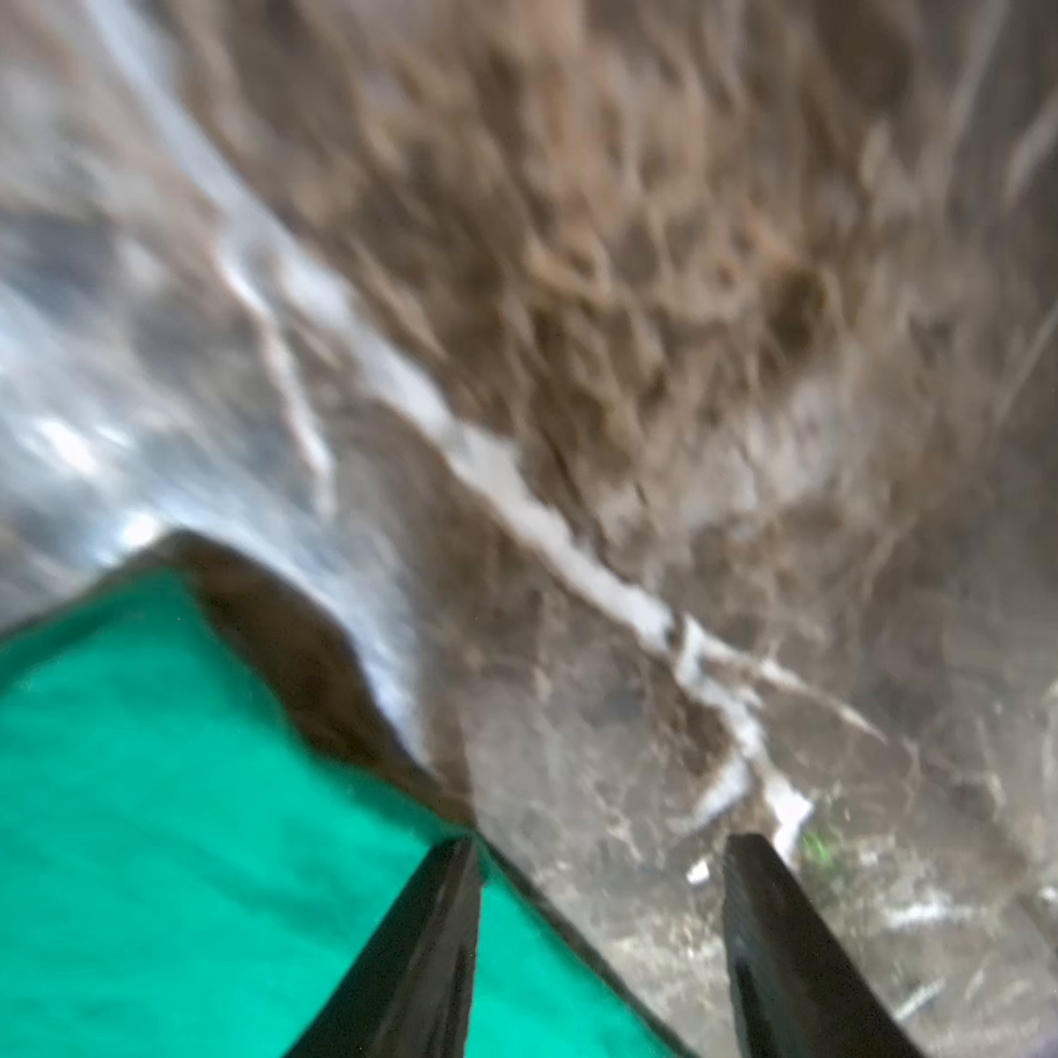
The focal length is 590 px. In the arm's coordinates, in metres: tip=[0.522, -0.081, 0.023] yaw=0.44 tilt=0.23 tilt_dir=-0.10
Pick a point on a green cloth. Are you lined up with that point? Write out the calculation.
Green cloth: at (18, 923)
Going straight down, the gripper lands at: (592, 832)
Offset right in the image ≈ -0.086 m
Offset up in the image ≈ 0.001 m
Image right, in the arm's axes = (cos(yaw), sin(yaw)) = (cos(0.44), sin(0.44)) = (0.905, 0.426)
Image up, in the arm's axes = (-sin(yaw), cos(yaw)) = (-0.426, 0.905)
Move = offset right × image right + offset up × image up = -0.086 × (0.905, 0.426) + 0.001 × (-0.426, 0.905) = (-0.078, -0.036) m
Target = tip + move = (0.522, -0.081) + (-0.078, -0.036) = (0.444, -0.117) m
Distance to move = √((-0.078)² + (-0.036)²) = 0.086 m
Lined up (within 0.02 m)? 0.086 ≥ 0.02, so no
